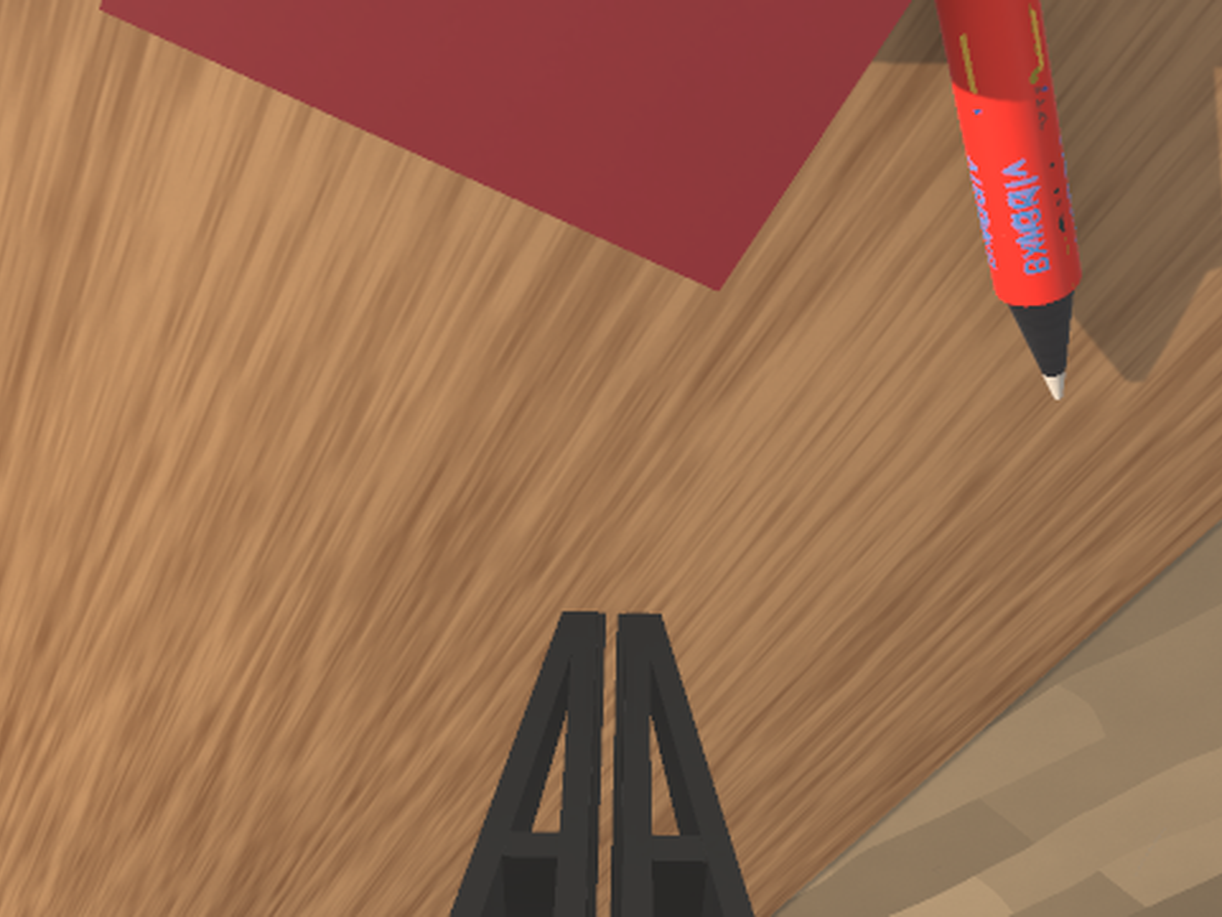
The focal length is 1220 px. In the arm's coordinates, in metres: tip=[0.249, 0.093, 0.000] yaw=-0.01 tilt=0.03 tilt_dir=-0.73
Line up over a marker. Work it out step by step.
Marker: pixel (1017, 166)
Spot straight below the gripper: (609, 235)
Gap right in the picture: about 0.054 m
Gap up in the picture: about 0.019 m
Picture right, in the arm's axes = (cos(yaw), sin(yaw)) = (cos(-0.01), sin(-0.01)) = (1.000, -0.010)
Picture up, in the arm's axes = (-sin(yaw), cos(yaw)) = (0.010, 1.000)
Move = gap right * picture right + gap up * picture up = 0.054 * (1.000, -0.010) + 0.019 * (0.010, 1.000) = (0.054, 0.018) m
New position = tip + move = (0.249, 0.093) + (0.054, 0.018) = (0.303, 0.111) m
Distance to move = sqrt(0.054^2 + 0.018^2) = 0.057 m
Already lined up (within 0.02 m)? 0.057 >= 0.02, so no
